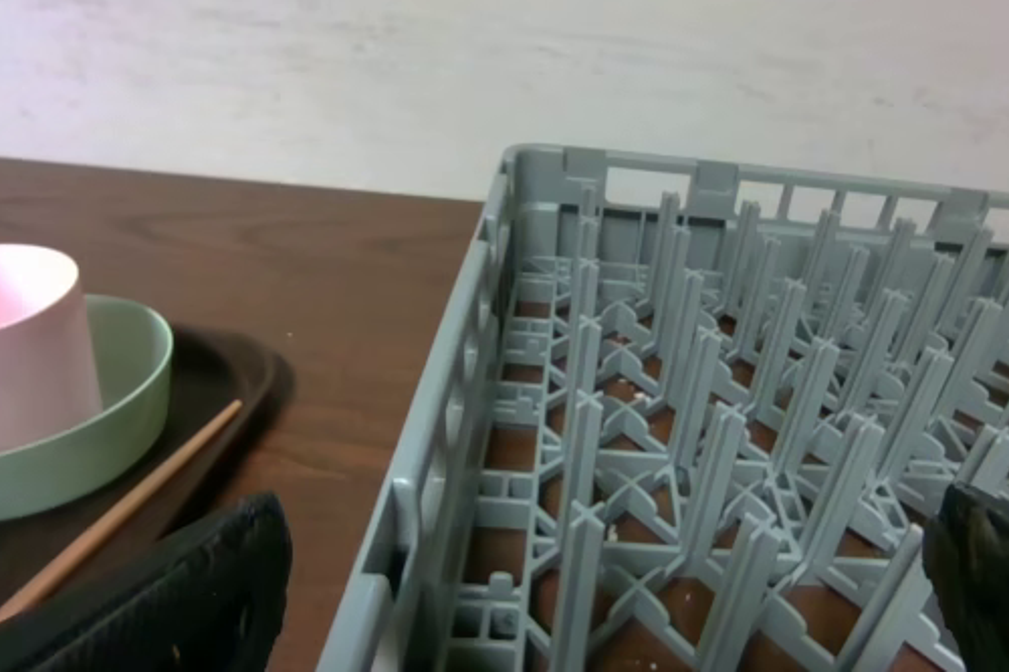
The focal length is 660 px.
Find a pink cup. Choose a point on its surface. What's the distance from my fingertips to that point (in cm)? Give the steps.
Where the fingertips would meet: at (595, 546), depth ≈ 9.5 cm
Pink cup: at (27, 368), depth ≈ 24.8 cm
Ahead = object depth − fingertip depth = 24.8 − 9.5 = 15.3 cm
Right of the fingertips ≈ -21.8 cm
Down from the fingertips ≈ -1.1 cm
Total distance = √(ahead² + right² + down²) = √(15.3² + (-21.8)² + (-1.1)²) = 26.7 cm
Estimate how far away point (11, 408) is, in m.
0.250
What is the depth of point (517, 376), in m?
0.377
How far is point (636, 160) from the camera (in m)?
0.461
